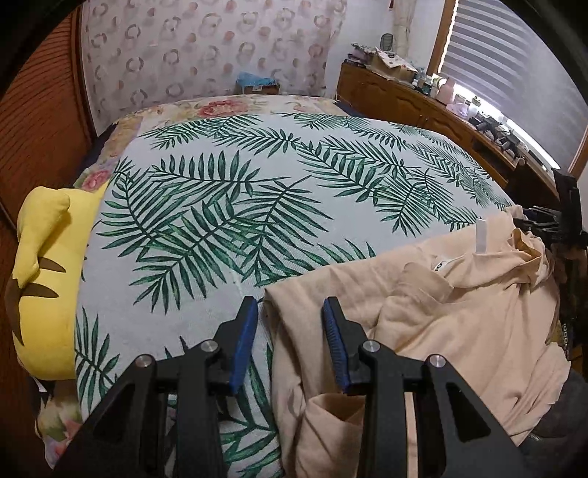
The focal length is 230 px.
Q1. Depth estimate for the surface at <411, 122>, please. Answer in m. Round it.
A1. 1.29 m

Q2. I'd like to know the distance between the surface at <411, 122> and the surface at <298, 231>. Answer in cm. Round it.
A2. 165 cm

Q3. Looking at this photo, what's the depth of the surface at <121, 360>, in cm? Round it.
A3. 9 cm

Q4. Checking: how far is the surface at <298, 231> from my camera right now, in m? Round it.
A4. 0.17 m

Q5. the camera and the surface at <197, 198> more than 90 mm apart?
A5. Yep

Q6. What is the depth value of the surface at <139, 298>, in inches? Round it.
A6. 5 in

